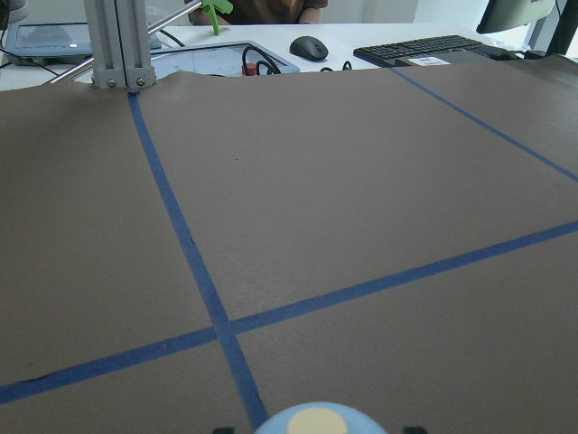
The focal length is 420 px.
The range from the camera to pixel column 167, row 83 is 523mm.
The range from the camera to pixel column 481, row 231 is 341mm.
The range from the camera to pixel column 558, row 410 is 220mm.
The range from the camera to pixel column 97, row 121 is 430mm.
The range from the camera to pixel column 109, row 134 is 412mm.
